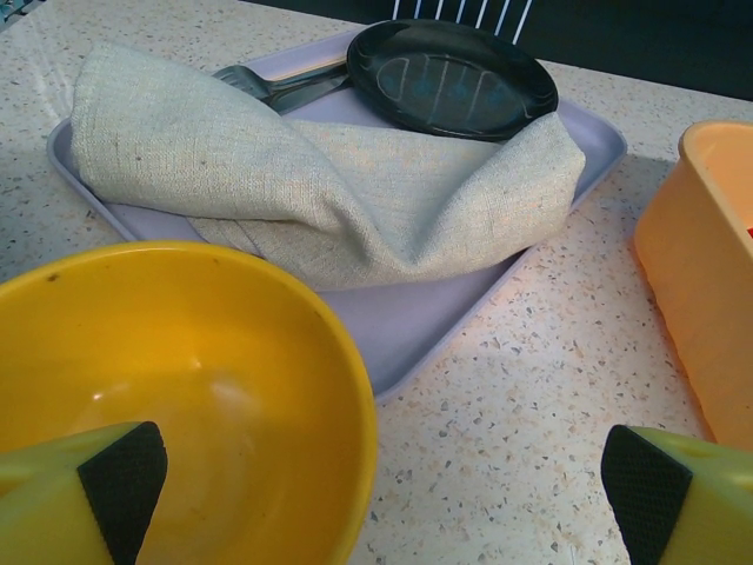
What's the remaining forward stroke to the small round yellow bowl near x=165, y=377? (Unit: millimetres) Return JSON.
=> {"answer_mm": 59}
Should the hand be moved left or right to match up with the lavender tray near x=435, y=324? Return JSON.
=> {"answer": "right"}
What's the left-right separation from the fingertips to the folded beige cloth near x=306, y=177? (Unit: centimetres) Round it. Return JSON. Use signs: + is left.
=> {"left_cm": 3}
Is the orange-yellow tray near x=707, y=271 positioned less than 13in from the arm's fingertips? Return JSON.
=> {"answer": true}
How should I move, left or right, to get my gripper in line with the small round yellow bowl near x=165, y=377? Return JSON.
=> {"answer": "left"}
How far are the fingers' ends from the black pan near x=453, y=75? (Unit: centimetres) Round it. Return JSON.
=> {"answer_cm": 31}
